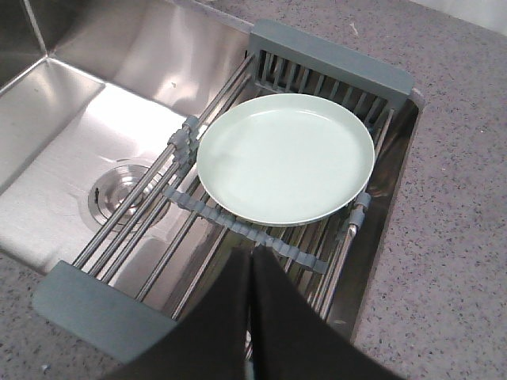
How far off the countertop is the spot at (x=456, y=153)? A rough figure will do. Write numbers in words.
zero centimetres
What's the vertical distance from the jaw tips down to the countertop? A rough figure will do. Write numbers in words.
sixteen centimetres
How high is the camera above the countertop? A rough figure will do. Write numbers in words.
twenty-eight centimetres
